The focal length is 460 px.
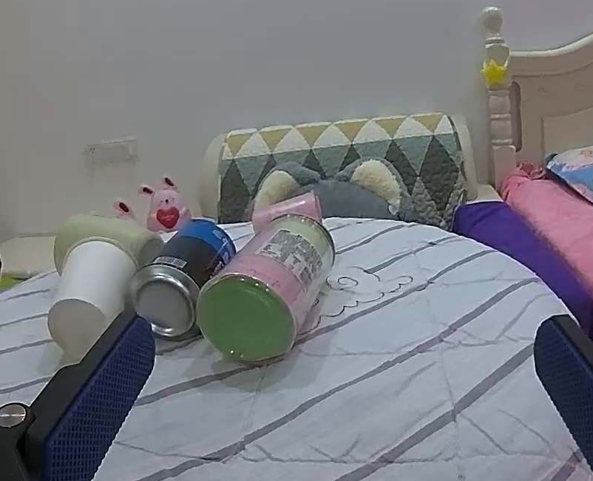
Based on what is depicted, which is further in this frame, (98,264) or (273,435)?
(98,264)

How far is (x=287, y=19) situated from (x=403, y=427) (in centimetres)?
128.7

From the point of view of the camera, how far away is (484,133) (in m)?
1.23

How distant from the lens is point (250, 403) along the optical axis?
249 mm

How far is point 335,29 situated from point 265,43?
0.22 m

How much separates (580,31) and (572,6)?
0.267 ft

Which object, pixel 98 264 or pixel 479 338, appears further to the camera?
pixel 98 264

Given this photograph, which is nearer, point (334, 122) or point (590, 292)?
point (590, 292)

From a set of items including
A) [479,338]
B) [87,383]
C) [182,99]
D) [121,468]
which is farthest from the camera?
[182,99]

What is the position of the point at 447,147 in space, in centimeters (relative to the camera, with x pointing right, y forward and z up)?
(38.8, 111.4, 23.7)

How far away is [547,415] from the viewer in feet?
0.62

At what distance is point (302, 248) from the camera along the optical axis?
32.9 cm

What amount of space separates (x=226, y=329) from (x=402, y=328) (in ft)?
0.38

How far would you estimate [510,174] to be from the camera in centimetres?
119.4

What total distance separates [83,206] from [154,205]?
0.71 m

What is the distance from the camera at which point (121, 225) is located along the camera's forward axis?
429mm

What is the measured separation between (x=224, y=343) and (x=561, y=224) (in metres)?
0.81

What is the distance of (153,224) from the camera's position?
1.08 m

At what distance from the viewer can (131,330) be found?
104mm

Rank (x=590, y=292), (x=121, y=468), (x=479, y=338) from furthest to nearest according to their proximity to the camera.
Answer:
(x=590, y=292) → (x=479, y=338) → (x=121, y=468)

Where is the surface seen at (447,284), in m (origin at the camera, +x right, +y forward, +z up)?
(0.121, 0.356, -0.037)

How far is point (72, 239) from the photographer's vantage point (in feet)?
1.37

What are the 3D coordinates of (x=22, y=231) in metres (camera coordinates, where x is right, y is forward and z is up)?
(-1.198, 1.737, 0.005)
